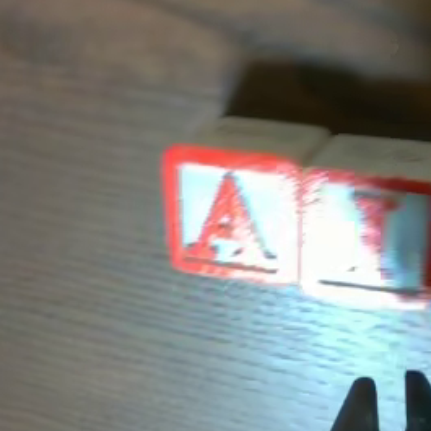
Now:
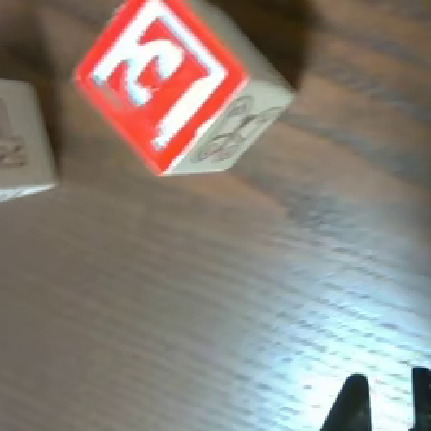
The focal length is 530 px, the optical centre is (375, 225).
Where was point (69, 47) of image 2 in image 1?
out of view
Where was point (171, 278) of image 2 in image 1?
out of view
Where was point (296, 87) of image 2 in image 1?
out of view
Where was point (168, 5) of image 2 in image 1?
out of view
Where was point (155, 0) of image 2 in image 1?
out of view
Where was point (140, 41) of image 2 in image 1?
out of view
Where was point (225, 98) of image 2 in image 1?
out of view
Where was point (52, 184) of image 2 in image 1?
out of view
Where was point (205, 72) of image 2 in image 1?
out of view
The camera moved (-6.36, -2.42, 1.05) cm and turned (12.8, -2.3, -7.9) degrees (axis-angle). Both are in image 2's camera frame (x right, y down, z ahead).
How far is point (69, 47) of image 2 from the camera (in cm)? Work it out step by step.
In image 1: out of view, so can't triangulate
Estimated depth ≈ 14.3 cm
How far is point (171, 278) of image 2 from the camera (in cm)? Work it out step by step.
In image 1: out of view, so can't triangulate
Estimated depth ≈ 14.6 cm
